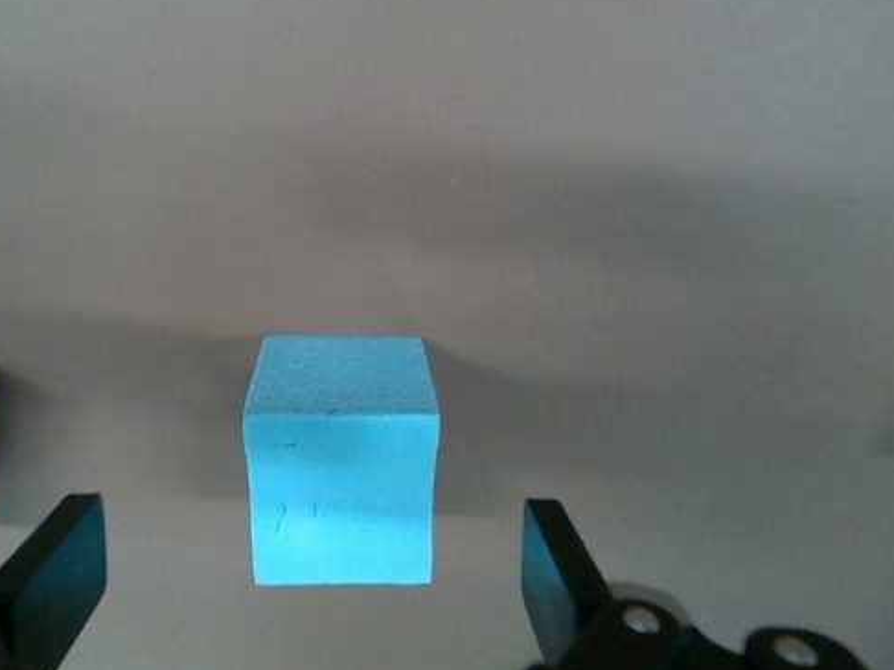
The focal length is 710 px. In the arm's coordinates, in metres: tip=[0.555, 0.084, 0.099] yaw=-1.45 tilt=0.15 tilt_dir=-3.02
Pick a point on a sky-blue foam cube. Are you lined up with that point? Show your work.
Sky-blue foam cube: at (339, 457)
Spot straight below the gripper: (329, 405)
Gap right in the image ≈ 0.002 m
Gap up in the image ≈ -0.014 m
Image right, in the arm's axes = (cos(yaw), sin(yaw)) = (cos(-1.45), sin(-1.45)) = (0.121, -0.993)
Image up, in the arm's axes = (-sin(yaw), cos(yaw)) = (0.993, 0.121)
Move = gap right × image right + gap up × image up = 0.002 × (0.121, -0.993) + (-0.014) × (0.993, 0.121) = (-0.014, -0.004) m
New position = tip + move = (0.555, 0.084) + (-0.014, -0.004) = (0.541, 0.080) m
Length of the move = √((-0.014)² + (-0.004)²) = 0.015 m
Lined up (within 0.02 m)? 0.015 < 0.02, so yes
